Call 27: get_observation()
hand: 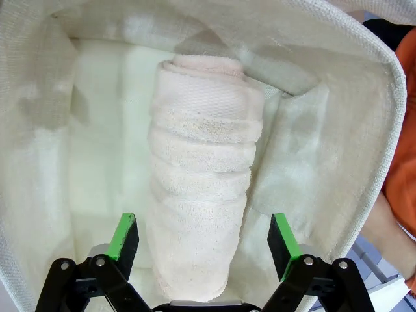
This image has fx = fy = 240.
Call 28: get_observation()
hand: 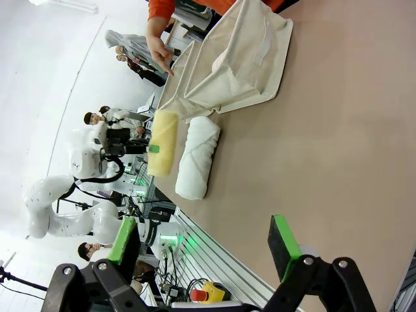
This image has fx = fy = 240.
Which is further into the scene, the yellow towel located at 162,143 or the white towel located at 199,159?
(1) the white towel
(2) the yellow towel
(2)

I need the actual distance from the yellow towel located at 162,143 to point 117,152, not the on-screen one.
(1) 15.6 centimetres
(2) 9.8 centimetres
(1)

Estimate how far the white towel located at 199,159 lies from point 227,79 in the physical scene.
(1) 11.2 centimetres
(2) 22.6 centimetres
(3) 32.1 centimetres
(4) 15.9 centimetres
(2)

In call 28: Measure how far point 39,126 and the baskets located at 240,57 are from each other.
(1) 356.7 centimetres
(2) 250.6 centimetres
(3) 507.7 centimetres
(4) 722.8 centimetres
(3)

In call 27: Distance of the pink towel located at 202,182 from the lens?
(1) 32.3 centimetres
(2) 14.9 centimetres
(2)

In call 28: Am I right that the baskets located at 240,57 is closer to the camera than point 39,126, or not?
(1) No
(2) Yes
(2)

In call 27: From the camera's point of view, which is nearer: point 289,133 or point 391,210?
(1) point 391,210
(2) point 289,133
(2)

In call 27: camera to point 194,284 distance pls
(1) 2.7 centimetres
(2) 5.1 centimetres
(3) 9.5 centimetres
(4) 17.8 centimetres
(4)

